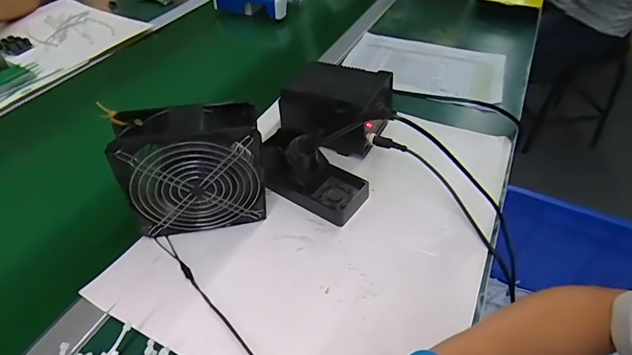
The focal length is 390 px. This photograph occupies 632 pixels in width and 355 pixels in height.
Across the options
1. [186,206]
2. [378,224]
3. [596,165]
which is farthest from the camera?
[596,165]

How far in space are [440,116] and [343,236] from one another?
27.8cm

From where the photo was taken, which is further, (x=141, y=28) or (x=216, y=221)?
(x=141, y=28)

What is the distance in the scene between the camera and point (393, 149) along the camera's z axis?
55.5cm

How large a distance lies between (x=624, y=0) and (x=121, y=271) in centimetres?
123.9

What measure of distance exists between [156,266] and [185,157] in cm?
13.8

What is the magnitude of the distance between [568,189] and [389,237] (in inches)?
47.25

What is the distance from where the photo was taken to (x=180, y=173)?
413 mm

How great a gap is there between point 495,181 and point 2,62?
2.994 feet

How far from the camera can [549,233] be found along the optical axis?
0.738m

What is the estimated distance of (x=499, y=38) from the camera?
852mm

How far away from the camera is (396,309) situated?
1.371 feet

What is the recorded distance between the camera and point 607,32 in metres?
1.072

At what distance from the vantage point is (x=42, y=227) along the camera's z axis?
3.124 ft

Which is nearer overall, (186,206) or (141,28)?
(186,206)

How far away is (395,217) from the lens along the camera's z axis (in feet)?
1.666

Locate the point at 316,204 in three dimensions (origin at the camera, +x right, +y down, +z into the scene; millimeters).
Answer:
(1, 34, 497)

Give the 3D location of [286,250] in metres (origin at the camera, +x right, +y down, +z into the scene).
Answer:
(-0.036, 0.087, 0.468)

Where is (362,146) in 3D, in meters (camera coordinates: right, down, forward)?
(0.067, -0.045, 0.571)

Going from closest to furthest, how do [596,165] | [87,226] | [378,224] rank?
[378,224]
[87,226]
[596,165]

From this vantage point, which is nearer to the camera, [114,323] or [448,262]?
[114,323]

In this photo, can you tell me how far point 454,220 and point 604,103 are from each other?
1037 mm

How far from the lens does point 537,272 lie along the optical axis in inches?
31.04
